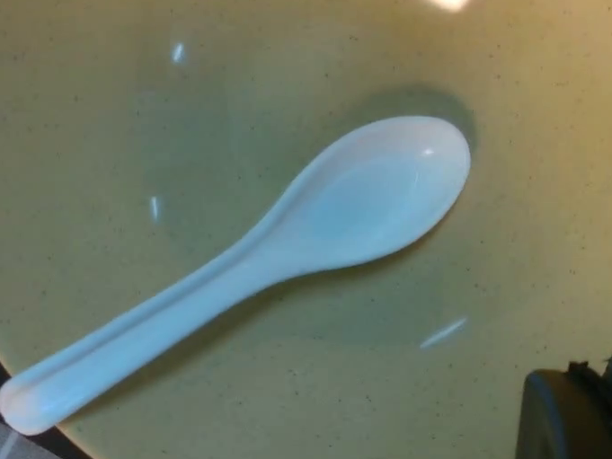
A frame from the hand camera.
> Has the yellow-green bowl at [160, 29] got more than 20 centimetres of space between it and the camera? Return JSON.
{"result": true}
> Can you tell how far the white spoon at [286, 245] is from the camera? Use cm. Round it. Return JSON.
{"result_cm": 25}
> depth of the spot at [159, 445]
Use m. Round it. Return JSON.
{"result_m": 0.22}
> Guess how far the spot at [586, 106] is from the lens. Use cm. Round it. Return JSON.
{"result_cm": 25}
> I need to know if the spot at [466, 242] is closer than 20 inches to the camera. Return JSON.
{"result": true}
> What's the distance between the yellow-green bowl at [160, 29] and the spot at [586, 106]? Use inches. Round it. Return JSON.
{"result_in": 5}
